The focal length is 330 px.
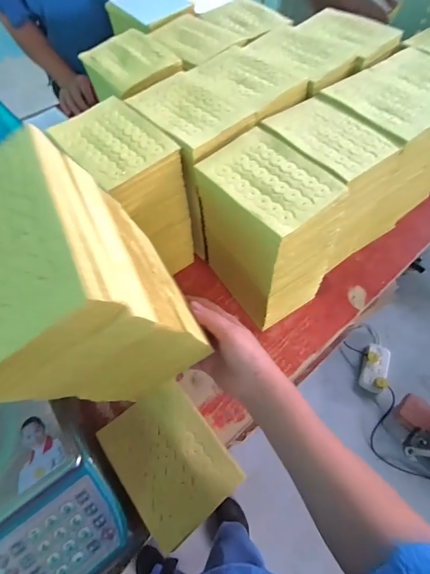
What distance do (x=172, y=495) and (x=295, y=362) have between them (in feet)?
0.821

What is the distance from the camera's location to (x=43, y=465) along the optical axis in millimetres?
347

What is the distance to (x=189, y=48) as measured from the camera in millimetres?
561

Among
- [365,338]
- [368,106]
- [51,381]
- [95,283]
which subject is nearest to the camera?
[95,283]

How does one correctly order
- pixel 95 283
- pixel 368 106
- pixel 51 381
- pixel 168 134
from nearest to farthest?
pixel 95 283 < pixel 51 381 < pixel 168 134 < pixel 368 106

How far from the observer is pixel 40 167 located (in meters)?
0.221

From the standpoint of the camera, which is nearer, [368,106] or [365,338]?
[368,106]

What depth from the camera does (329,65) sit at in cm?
51.3

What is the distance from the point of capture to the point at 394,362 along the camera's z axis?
4.536ft

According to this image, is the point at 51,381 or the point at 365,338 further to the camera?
the point at 365,338

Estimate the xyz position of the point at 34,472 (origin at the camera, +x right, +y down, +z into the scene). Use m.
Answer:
(-0.191, 0.196, 0.343)

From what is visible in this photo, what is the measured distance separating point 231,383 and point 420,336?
1411 millimetres

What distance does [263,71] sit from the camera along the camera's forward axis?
504 mm

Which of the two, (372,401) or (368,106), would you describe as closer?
(368,106)

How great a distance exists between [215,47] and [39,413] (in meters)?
0.625

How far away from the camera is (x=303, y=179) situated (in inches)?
15.59

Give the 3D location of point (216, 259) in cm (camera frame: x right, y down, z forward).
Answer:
(0.3, -4.7, 56.2)

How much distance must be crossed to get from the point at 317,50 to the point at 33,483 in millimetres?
728

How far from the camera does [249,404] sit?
36.9cm

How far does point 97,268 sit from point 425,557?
348mm

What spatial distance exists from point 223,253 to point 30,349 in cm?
35.7

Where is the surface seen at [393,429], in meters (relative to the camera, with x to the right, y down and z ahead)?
(0.687, 0.549, 1.250)

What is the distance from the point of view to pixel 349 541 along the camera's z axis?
31.7 cm
